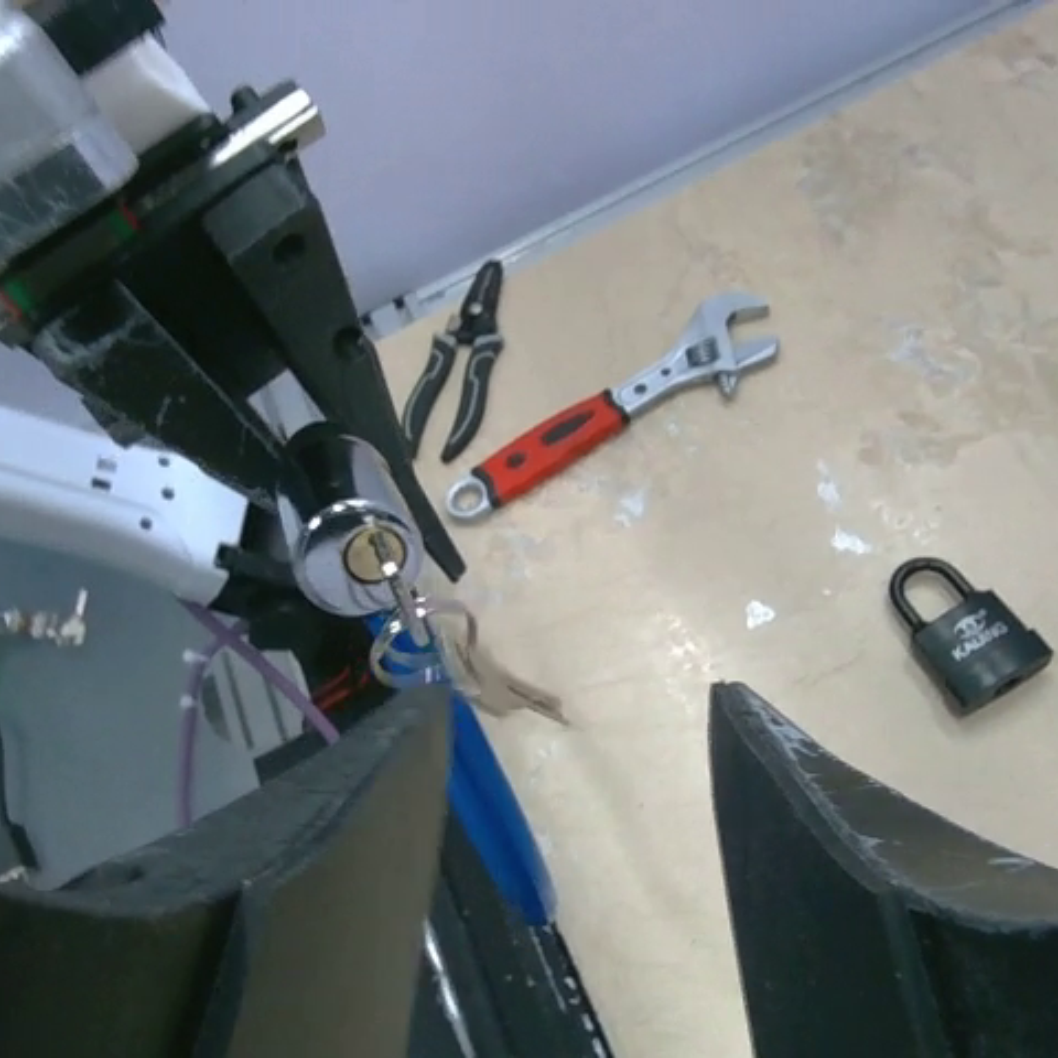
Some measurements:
Take the black padlock seen at [979, 651] as the reference point: in the frame, is the red-handled wrench seen at [708, 358] up or down from it?
Answer: Up
If the fingers spread to 2.6 centimetres, is the black padlock seen at [979, 651] too wide for them? Reply YES or NO.
Answer: YES
quick one: does the red-handled wrench seen at [708, 358] move right or left to get to the black padlock seen at [979, 651]?
Answer: Right
